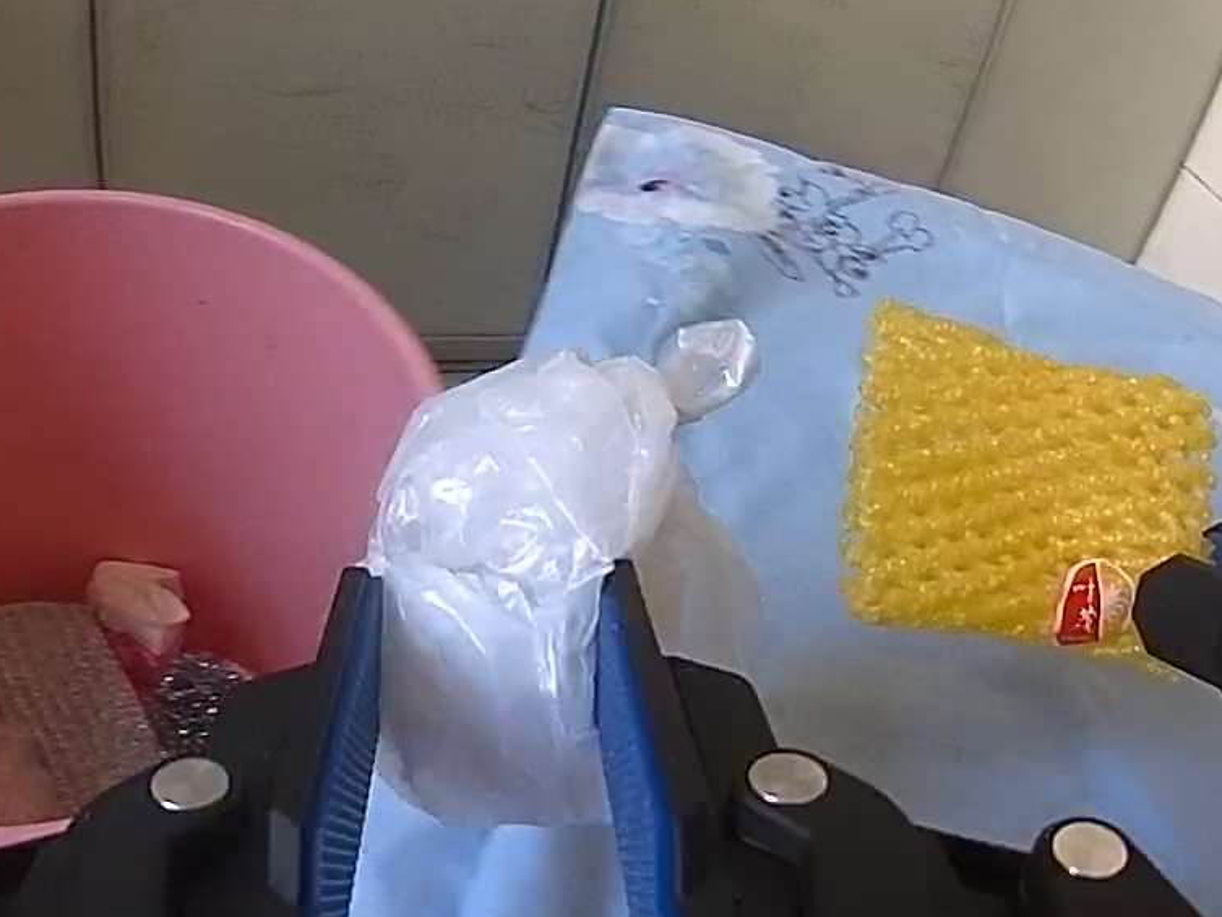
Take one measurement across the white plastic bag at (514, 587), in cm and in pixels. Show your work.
Actual size ≈ 6.4 cm
Opposite edges: (438, 822), (590, 359)
Apparent size = √((590 − 438)² + (822 − 359)²) = 487 px
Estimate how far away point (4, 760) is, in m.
0.271
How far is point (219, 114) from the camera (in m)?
0.762
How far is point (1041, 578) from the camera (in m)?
0.146
